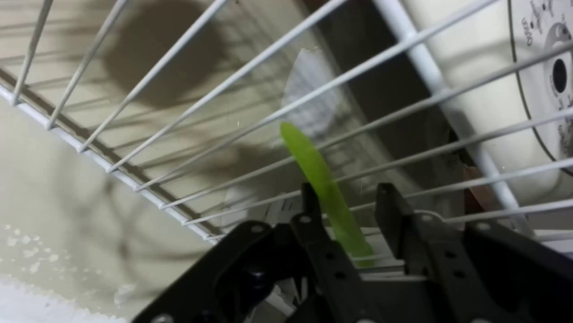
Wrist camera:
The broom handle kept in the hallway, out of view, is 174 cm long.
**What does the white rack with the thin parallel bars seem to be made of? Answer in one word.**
Metal

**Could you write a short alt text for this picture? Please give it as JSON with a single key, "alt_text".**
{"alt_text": "A bright green strip near a black gripper, in front of a white wire rack, with a white panel and dial at the right edge."}

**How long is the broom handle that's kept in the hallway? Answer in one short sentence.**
The broom handle is 174 cm long.

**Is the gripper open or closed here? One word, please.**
Open

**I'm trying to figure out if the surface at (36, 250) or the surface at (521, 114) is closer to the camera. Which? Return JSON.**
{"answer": "surface at (36, 250)"}

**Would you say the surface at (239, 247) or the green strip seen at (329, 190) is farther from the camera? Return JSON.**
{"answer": "green strip seen at (329, 190)"}

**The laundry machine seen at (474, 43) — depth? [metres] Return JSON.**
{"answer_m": 0.258}

